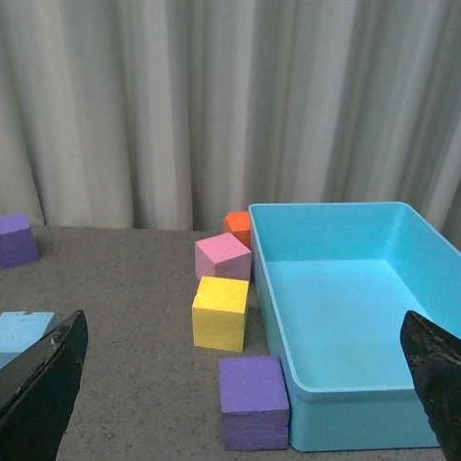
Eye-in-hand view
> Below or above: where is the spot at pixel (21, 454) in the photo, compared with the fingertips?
Below
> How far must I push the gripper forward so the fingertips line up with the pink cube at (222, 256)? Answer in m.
Around 0.355 meters
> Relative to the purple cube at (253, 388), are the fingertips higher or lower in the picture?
Higher
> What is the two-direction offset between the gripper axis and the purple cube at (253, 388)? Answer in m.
Right 0.034 meters and down 0.220 meters
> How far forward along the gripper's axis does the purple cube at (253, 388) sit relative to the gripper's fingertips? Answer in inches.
Around 5.9 inches
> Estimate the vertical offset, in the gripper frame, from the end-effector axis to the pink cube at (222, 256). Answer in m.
Down 0.213 meters
